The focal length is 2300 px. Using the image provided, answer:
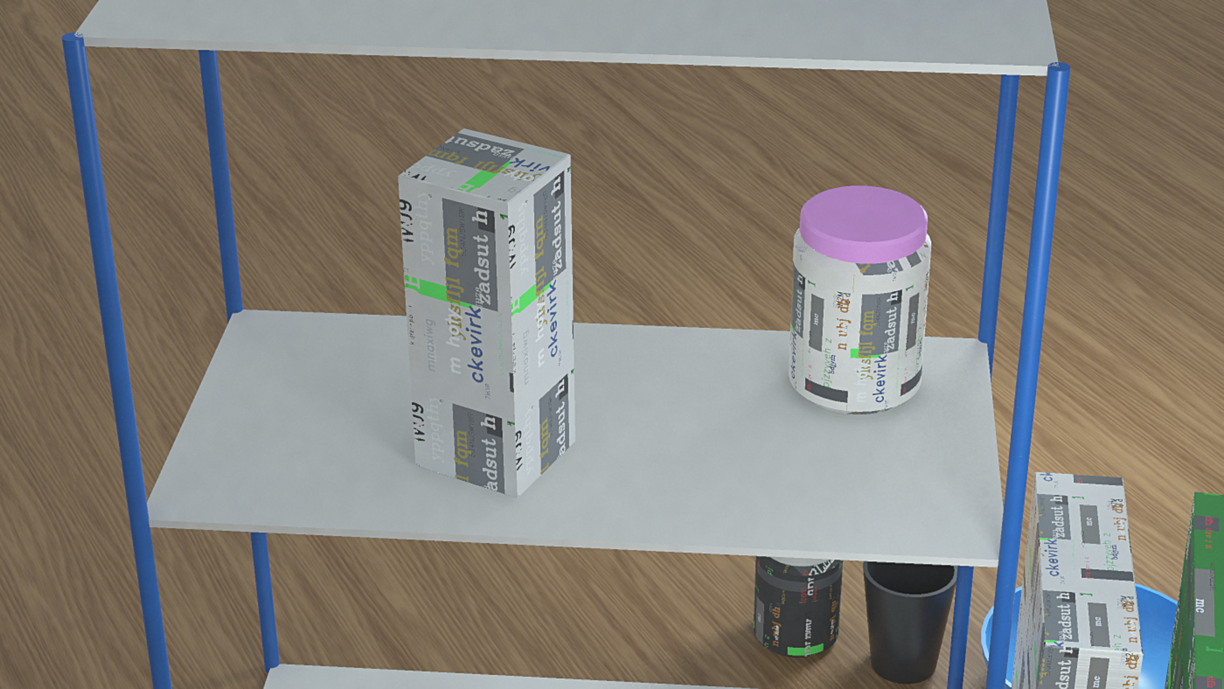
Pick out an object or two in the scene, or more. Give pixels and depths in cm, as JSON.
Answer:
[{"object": "box", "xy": [490, 309], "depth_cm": 131.4}, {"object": "cup", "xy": [907, 616], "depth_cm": 166.9}]

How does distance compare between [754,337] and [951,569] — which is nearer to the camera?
[754,337]

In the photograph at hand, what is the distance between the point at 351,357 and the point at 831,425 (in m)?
0.32

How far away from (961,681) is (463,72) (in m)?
1.21

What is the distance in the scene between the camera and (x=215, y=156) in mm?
1502

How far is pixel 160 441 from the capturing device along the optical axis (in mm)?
1996

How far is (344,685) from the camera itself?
67.17 inches

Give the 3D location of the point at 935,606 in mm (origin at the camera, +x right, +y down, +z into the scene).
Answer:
(235, 190, 1667)

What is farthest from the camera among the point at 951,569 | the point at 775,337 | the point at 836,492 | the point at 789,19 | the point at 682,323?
the point at 682,323

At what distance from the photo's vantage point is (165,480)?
4.570 feet

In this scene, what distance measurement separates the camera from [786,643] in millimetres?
1725

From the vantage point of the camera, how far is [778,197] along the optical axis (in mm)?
2382

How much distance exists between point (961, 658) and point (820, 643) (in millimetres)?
117

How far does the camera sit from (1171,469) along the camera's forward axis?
1.95 metres

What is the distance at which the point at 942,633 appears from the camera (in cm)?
169.6

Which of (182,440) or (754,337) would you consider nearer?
(182,440)

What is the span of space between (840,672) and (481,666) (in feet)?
0.89

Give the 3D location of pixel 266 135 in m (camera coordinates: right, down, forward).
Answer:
(-0.378, -0.229, 2.515)
